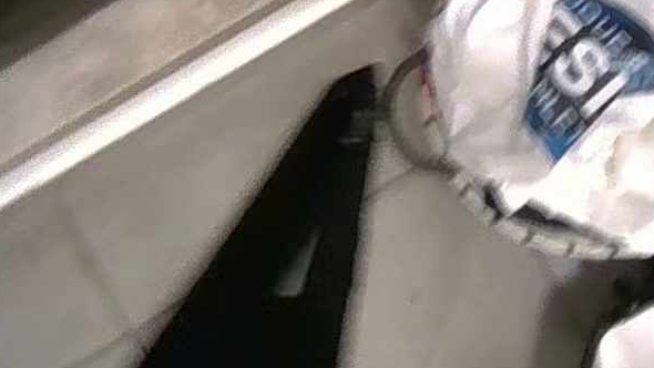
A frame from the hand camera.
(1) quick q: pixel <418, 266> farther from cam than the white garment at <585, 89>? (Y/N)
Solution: Y
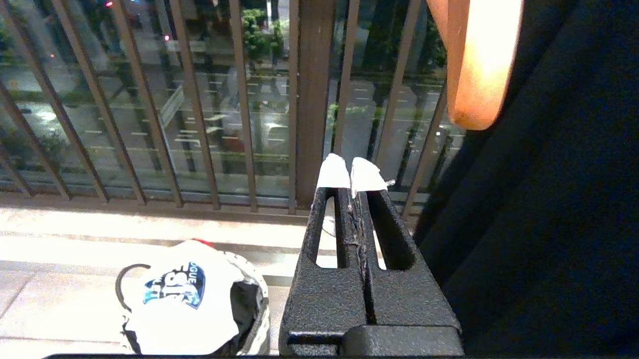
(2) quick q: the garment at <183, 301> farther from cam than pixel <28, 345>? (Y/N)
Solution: N
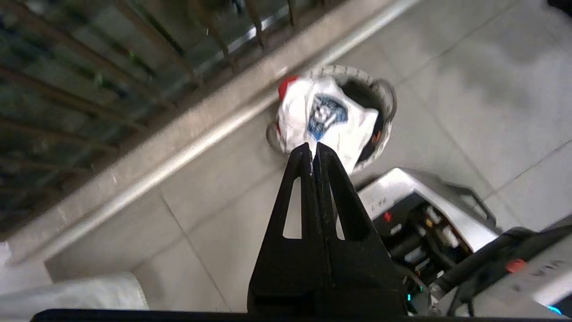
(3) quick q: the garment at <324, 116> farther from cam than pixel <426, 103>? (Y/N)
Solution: N
